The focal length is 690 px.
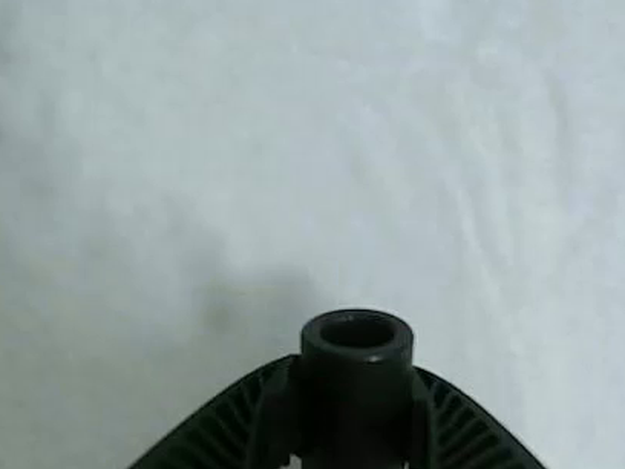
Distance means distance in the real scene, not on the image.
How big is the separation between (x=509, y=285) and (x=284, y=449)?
57mm

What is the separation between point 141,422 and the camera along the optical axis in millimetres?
139

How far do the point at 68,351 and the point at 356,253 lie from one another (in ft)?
0.197

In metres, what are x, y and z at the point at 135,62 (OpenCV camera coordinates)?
(-0.035, -0.034, 0.146)

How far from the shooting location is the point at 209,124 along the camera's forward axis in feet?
0.474

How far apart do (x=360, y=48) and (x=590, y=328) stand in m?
0.075

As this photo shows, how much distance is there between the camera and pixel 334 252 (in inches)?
5.56

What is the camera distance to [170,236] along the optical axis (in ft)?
0.467

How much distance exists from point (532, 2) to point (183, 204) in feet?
0.275

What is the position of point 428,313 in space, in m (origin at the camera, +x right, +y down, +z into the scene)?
(0.024, 0.016, 0.139)

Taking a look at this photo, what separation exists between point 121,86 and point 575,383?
11.0 centimetres

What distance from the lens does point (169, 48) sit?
0.479ft

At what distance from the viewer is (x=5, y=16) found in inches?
5.80

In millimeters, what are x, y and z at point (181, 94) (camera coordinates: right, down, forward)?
(-26, -28, 145)

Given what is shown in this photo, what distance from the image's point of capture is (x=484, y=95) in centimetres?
14.4

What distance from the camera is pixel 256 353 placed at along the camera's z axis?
14.0 centimetres

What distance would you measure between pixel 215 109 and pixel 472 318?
0.221 ft

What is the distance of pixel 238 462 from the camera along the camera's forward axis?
10.1 centimetres
